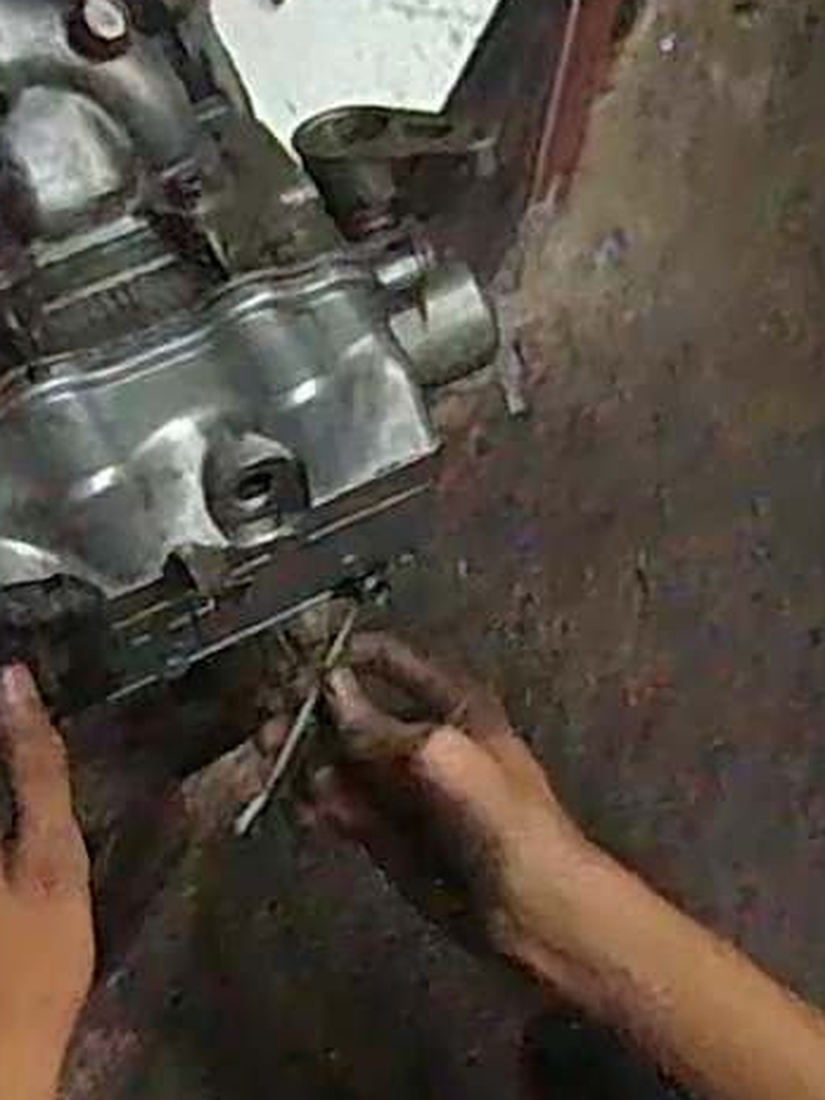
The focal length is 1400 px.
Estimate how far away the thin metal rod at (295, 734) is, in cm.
51.7
